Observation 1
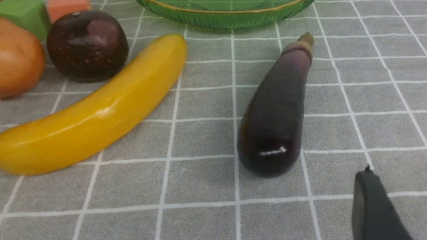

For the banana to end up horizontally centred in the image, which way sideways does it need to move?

right

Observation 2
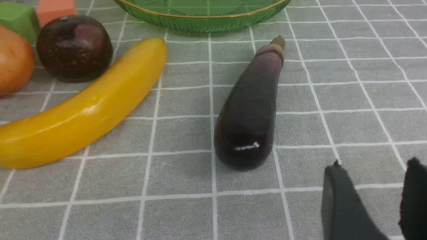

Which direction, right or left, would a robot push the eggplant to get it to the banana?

left

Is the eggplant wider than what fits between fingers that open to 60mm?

No

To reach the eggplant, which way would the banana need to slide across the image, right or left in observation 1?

right

